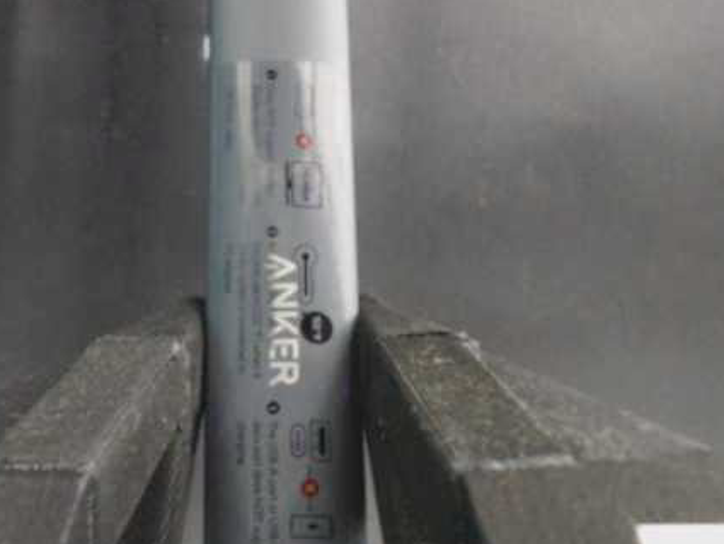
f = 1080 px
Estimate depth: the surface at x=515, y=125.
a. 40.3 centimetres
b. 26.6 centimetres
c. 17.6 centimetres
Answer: b
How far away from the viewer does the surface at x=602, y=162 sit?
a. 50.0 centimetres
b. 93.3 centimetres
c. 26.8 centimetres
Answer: c
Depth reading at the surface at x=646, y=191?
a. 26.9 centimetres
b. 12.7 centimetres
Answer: a
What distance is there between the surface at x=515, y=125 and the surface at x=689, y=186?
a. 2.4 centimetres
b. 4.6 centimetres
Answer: b
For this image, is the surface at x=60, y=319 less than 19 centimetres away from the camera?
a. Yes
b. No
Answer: b
